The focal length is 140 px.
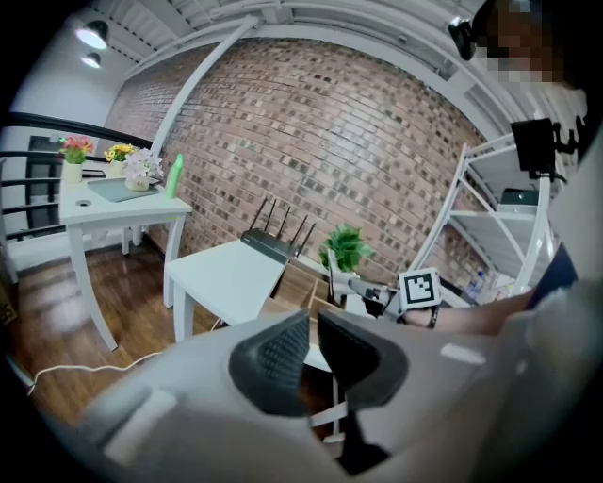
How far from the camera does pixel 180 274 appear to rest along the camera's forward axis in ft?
0.883

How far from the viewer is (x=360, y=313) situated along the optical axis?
20.63 inches

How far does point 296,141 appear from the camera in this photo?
0.726 metres

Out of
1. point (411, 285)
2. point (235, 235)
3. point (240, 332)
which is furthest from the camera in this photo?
point (235, 235)

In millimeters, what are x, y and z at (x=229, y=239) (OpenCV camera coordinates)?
(-494, -12, 877)

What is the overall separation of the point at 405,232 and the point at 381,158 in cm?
45.6

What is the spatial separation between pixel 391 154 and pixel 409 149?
13.3cm

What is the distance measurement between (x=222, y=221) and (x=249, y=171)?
36.6cm

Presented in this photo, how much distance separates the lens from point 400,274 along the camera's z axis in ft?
0.743

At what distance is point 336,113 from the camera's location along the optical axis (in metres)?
0.664

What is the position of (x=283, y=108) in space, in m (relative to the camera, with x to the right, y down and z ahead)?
(-0.131, -0.820, 0.690)

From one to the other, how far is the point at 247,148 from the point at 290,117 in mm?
328

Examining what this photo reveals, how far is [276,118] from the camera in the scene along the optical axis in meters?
0.707

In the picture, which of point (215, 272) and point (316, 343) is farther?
point (215, 272)

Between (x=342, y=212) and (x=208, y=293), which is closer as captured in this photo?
(x=208, y=293)

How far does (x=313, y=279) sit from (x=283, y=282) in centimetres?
8.5

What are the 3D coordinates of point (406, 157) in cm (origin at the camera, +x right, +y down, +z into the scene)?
(60.2, -49.4, 65.8)

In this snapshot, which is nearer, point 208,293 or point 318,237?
point 208,293

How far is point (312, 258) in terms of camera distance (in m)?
0.836

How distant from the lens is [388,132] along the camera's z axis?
646 mm

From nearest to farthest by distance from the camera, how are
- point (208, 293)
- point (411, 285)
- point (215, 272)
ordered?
1. point (411, 285)
2. point (208, 293)
3. point (215, 272)

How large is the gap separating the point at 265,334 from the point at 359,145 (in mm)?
921

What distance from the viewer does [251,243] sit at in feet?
1.938
